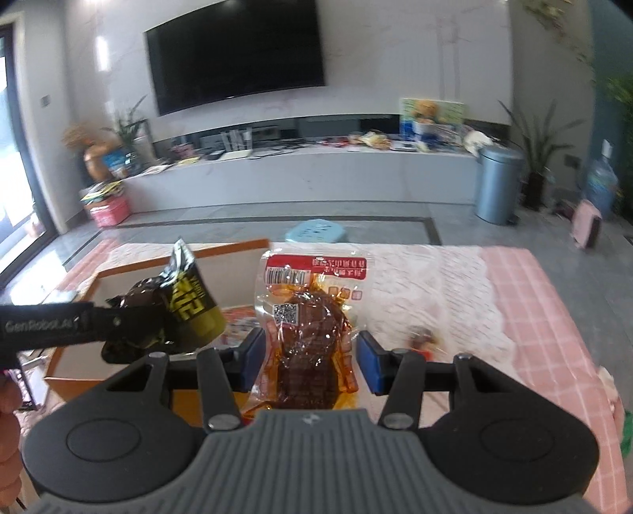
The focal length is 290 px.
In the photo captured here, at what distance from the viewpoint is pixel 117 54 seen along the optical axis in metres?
1.42

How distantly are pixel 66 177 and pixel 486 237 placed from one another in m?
3.24

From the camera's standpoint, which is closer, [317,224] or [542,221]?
[317,224]

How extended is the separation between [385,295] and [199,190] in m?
1.72

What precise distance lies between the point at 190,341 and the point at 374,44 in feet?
5.93

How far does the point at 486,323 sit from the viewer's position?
37.9 cm

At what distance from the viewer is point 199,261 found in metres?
0.40

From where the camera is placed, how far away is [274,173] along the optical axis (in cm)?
169.6

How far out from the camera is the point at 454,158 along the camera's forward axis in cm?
143.2

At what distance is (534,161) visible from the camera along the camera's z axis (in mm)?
1391

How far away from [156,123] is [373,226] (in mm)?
1753

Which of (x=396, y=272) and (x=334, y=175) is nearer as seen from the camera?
(x=396, y=272)

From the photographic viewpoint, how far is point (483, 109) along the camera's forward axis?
1.43 metres

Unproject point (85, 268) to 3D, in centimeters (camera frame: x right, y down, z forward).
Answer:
(-61.2, 0.5, 62.4)

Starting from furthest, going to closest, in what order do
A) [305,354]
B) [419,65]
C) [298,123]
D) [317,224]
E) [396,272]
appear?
[298,123] > [419,65] > [317,224] > [396,272] > [305,354]

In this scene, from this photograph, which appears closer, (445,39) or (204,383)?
(204,383)

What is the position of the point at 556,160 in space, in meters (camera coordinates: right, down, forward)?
(1.721, -0.751, 1.468)

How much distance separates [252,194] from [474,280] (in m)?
1.57

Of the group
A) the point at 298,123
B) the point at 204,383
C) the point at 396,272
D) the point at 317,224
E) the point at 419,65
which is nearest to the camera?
the point at 204,383

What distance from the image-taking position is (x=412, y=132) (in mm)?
1587

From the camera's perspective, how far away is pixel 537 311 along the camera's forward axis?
1.234 ft

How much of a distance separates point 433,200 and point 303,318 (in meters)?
1.68

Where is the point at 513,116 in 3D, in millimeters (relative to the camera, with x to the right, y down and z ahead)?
(1266, -948, 1379)
